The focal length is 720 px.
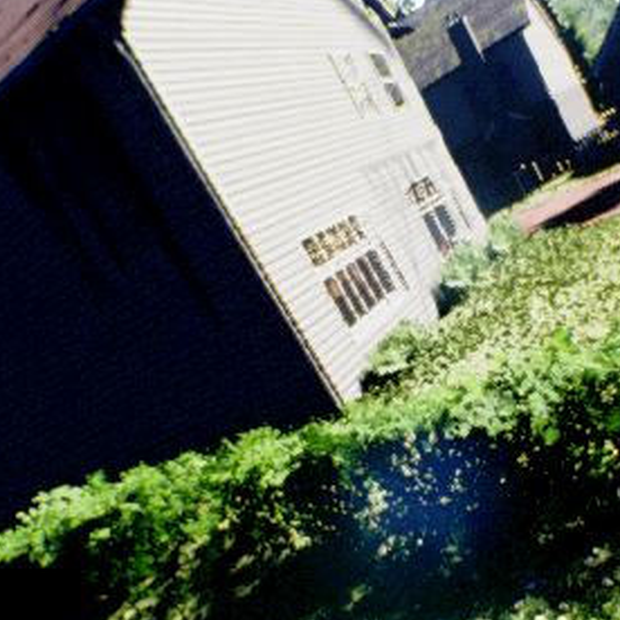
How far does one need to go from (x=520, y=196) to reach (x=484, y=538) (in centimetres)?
2983

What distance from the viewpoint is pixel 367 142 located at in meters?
16.0

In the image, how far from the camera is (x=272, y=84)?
1386 centimetres

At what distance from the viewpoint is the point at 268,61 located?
14.1 metres

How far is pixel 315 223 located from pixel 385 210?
284cm

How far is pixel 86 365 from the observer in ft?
45.6

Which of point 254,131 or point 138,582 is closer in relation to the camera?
point 138,582

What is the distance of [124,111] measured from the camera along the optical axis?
11.6m

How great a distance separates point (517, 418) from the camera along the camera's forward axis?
581 cm

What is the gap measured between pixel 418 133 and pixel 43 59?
32.0ft

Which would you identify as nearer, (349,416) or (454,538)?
(454,538)

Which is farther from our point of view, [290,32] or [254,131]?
[290,32]

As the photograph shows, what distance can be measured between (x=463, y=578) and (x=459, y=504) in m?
0.65

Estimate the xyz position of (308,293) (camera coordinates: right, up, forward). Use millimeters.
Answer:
(62, 256, 12021)

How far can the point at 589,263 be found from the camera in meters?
13.8

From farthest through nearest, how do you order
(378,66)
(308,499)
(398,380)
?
(378,66), (398,380), (308,499)

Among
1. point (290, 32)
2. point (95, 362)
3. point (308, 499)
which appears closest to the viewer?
point (308, 499)

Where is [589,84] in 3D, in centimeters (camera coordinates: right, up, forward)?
(2290, 1840, 5655)

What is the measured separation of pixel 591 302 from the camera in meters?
11.7

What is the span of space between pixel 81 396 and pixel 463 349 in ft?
23.8

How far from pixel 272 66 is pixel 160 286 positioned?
4.83 meters

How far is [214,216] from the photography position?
1150 cm

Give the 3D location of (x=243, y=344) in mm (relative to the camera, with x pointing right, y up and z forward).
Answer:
(-987, -592, 12095)
